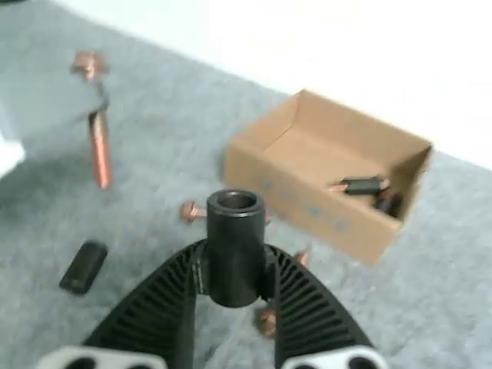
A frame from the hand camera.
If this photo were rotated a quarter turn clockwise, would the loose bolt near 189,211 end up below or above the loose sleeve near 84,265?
Below.

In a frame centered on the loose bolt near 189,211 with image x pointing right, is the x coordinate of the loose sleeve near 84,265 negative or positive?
Negative.

